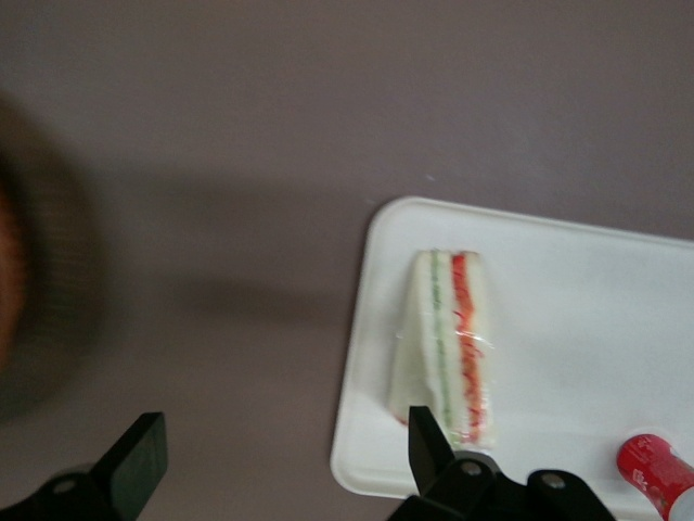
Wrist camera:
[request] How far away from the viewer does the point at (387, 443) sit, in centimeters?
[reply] 37 centimeters or so.
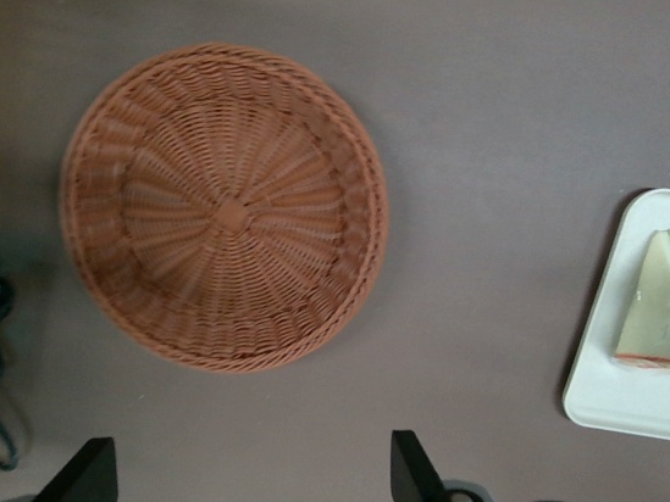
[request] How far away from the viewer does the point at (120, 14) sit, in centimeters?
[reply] 44 centimeters or so.
